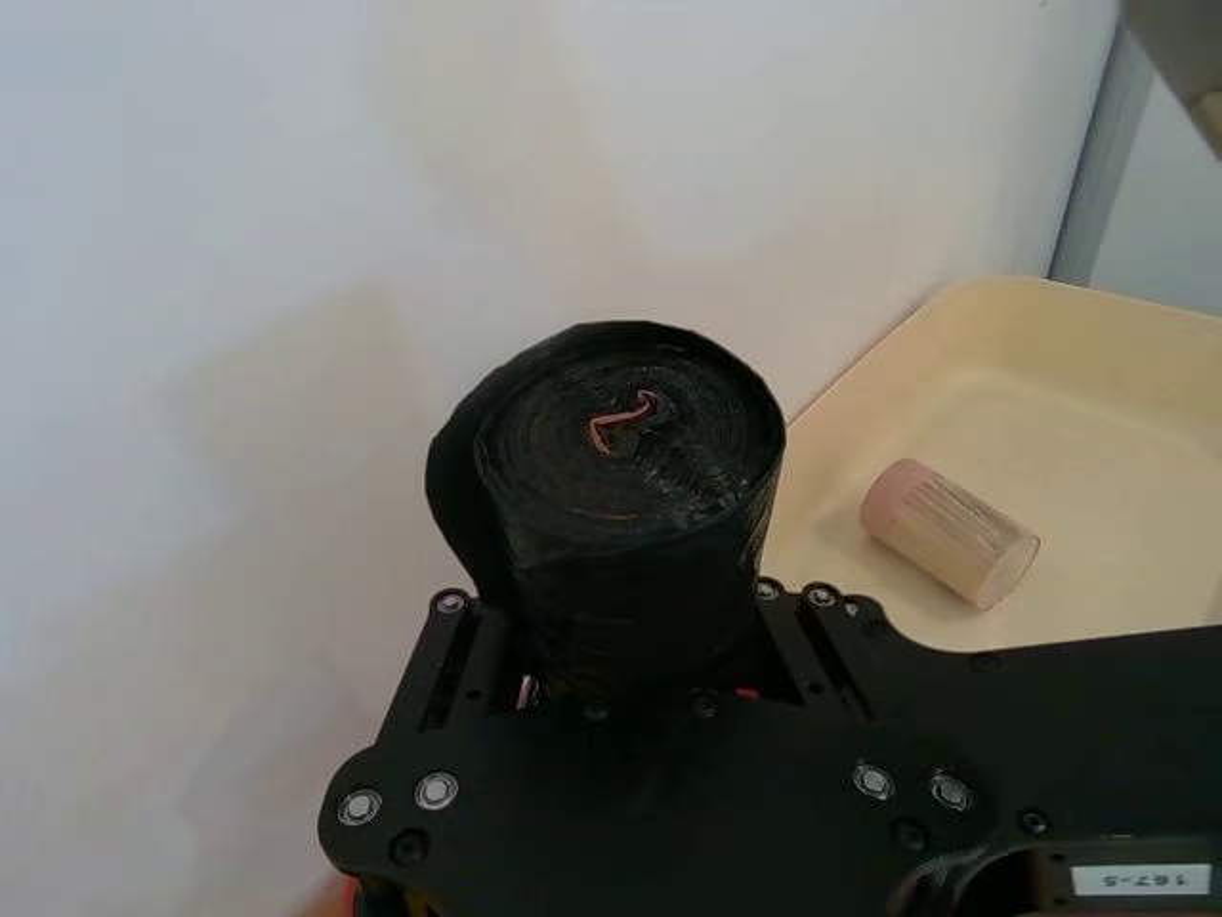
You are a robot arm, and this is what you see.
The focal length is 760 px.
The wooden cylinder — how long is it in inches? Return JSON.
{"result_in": 3.5}
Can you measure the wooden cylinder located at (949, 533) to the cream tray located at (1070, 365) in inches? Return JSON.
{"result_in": 8.6}
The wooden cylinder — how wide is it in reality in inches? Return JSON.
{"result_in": 1.9}
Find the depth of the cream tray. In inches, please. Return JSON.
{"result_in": 20.4}
